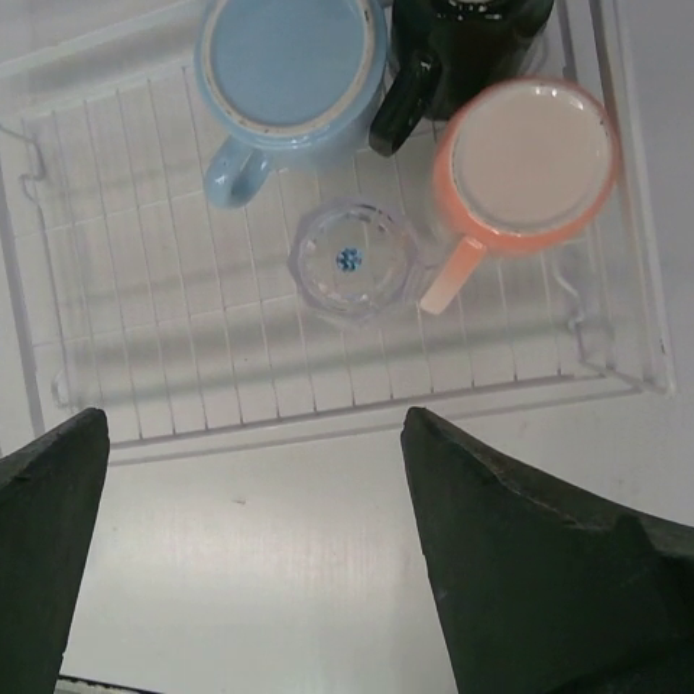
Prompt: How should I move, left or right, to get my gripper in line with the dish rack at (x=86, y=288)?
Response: Left.

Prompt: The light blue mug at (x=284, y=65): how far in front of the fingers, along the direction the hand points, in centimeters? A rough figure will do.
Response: About 21 centimeters.

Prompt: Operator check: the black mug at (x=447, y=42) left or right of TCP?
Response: Right.

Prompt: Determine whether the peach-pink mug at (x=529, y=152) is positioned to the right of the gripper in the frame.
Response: Yes.

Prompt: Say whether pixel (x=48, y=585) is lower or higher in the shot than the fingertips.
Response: Lower.

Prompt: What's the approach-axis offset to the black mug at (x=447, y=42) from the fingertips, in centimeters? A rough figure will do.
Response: About 20 centimeters.

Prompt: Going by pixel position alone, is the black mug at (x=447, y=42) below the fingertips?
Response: No.

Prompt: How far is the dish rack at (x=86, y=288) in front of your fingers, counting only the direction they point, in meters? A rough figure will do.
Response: About 0.25 meters.

